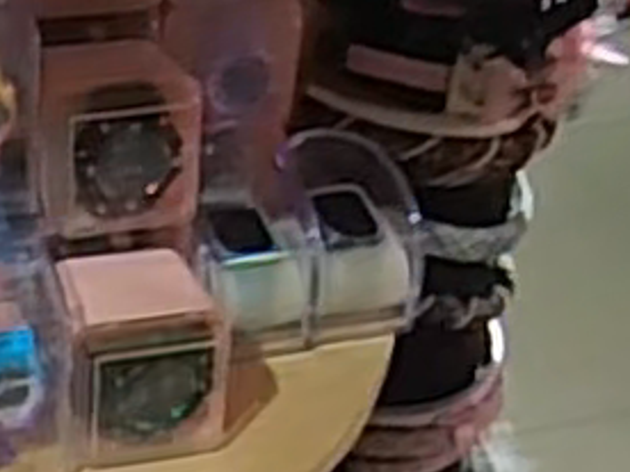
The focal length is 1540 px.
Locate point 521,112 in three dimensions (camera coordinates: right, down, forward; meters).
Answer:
(0.115, -0.070, 0.894)

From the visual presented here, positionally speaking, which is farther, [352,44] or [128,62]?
[352,44]

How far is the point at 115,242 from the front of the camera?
0.75 meters

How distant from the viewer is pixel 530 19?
2.870 ft

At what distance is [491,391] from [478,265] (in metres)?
0.11

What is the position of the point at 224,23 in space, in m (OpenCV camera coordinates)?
(-0.046, -0.108, 0.788)

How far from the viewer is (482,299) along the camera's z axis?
3.240 feet

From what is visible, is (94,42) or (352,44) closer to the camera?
(94,42)

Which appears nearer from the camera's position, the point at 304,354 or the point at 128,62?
the point at 128,62

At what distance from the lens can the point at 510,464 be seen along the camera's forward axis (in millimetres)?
1127

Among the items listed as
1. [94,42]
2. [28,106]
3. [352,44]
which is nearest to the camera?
[28,106]

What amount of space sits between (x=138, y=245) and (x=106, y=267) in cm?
4.5

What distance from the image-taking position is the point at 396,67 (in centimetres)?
89.1

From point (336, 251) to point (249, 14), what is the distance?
12.9cm

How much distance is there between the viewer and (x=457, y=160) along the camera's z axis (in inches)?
35.72

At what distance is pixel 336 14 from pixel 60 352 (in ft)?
0.97

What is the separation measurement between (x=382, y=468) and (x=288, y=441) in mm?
256

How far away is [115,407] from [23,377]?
0.144ft

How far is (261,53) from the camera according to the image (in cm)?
80.0

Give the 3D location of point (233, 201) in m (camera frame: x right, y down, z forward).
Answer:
(-0.043, -0.018, 0.815)

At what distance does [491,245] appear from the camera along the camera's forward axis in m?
0.95

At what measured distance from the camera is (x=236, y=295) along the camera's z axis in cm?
78.8

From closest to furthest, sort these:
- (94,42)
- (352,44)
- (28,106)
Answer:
(28,106), (94,42), (352,44)
